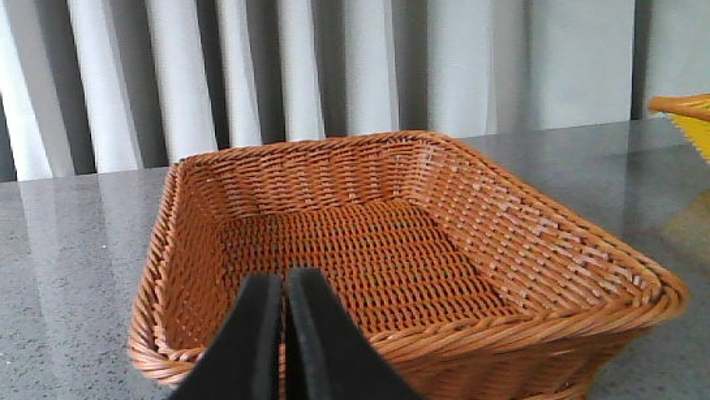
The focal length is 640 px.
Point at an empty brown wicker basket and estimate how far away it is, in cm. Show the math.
Position in the image: (606, 259)
Opposite edges: (153, 236), (676, 315)
Size in the image = sqrt((676 - 153)**2 + (315 - 236)**2) = 529 px
Actual size ~ 26.6 cm
Distance from the camera = focal length * actual size / size in the image = 640 * 26.6 / 529 = 32.2 cm
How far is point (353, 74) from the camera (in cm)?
77.9
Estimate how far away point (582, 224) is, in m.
0.349
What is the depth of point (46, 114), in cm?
74.8
